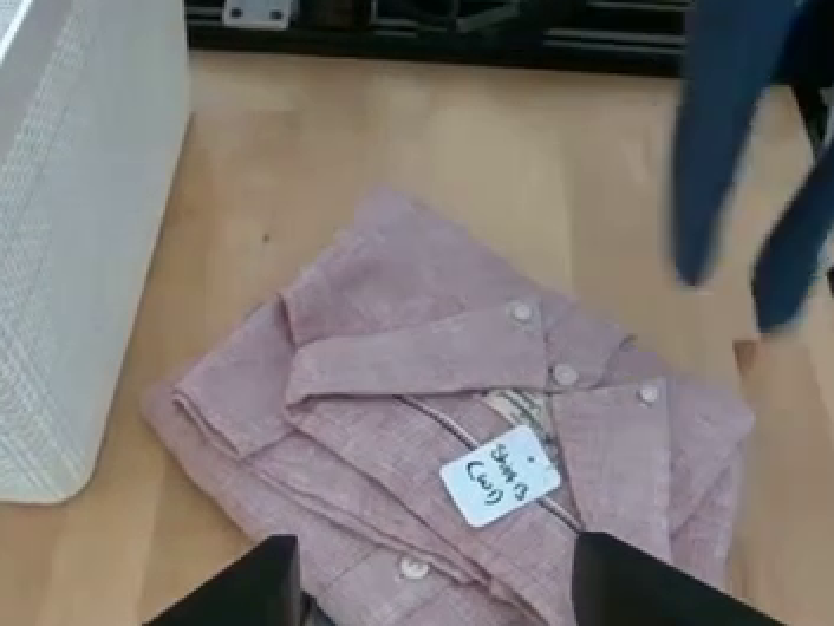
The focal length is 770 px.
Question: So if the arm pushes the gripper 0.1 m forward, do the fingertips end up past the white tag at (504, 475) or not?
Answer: No.

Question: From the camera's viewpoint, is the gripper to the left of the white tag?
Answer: Yes.

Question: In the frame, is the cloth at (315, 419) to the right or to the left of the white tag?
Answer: Left.

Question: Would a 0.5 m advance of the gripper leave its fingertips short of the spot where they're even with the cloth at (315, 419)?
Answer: No.

